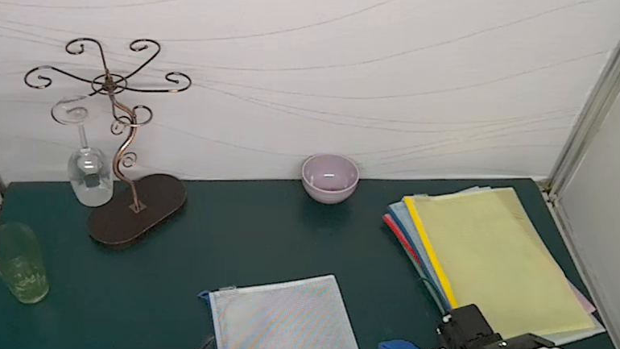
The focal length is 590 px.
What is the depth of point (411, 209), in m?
1.175
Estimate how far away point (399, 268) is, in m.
1.140
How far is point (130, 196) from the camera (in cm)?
115.5
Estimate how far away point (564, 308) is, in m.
1.042
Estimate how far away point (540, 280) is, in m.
1.081
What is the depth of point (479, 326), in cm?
75.3
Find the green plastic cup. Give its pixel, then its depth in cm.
(22, 270), 101.3 cm
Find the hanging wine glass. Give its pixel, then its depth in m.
(88, 180), 0.981 m
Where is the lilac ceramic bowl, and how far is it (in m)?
(327, 180), 1.214 m
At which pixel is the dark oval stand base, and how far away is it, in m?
(139, 209), 1.185 m
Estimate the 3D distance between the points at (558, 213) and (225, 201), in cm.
71.3
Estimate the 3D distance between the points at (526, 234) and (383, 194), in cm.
28.8
